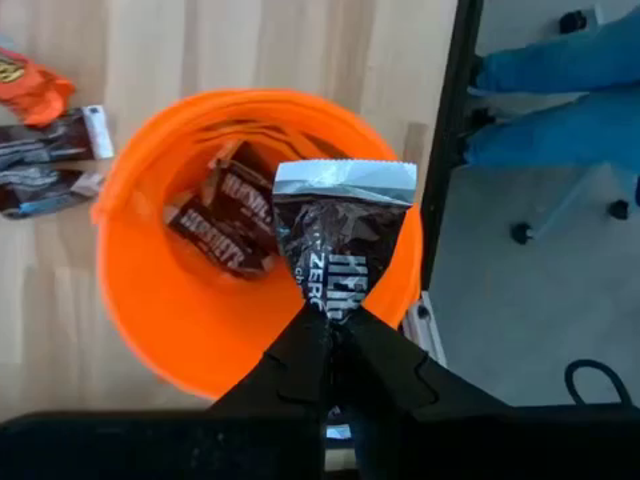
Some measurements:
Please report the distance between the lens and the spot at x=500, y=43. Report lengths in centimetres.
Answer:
About 121 cm
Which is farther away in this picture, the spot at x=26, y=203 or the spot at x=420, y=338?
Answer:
The spot at x=420, y=338
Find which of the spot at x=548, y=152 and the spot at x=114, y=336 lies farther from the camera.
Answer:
The spot at x=548, y=152
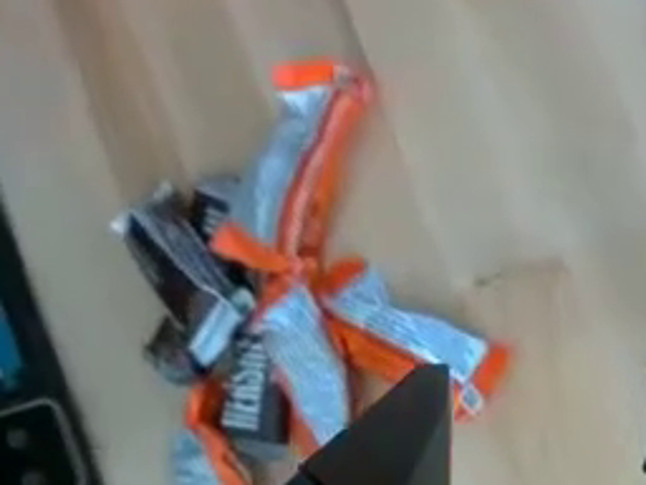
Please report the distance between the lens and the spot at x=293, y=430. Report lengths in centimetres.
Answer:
About 32 cm
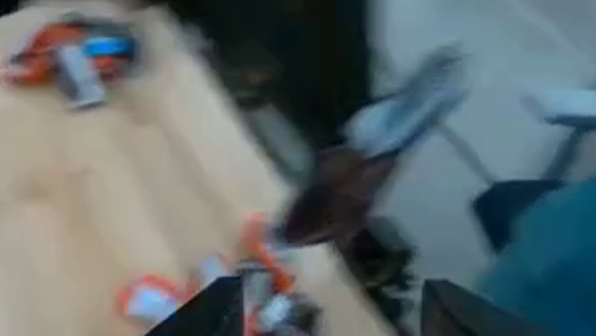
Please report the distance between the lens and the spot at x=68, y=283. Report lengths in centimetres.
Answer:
About 42 cm
